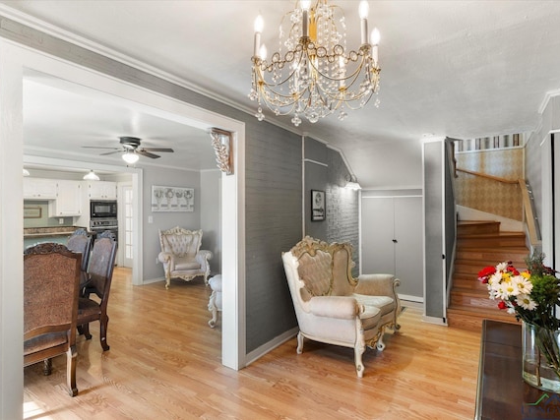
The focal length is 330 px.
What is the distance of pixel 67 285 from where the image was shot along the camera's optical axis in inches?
95.6

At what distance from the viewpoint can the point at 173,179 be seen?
674 cm

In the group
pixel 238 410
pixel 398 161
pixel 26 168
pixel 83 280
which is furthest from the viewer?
pixel 26 168

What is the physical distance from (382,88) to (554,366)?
6.55 feet

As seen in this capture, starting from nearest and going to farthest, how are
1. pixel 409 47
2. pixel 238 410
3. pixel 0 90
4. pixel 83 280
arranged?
1. pixel 0 90
2. pixel 409 47
3. pixel 238 410
4. pixel 83 280

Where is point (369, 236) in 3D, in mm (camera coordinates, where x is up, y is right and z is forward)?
(-497, 1669, 6120)

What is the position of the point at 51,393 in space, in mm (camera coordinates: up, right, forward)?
(-1425, -1768, 2490)

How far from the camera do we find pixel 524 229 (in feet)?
17.4

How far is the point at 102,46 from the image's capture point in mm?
1834

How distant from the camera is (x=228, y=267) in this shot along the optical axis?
290cm

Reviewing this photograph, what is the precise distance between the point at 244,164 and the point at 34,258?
1.71 metres

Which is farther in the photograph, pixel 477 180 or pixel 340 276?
pixel 477 180

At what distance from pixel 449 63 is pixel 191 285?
5.37 meters

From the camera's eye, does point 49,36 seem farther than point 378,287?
No

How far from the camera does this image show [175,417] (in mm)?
2189

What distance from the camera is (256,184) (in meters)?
3.08

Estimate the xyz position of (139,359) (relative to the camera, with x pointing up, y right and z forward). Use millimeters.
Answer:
(-1406, -1322, 3038)

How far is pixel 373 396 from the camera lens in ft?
8.04

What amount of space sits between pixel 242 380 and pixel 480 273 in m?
2.06

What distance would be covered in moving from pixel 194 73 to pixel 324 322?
2.33m

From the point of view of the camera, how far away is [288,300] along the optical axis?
11.9 feet

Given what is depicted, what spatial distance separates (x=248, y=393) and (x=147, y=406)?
28.7 inches

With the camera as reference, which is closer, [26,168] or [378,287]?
[378,287]
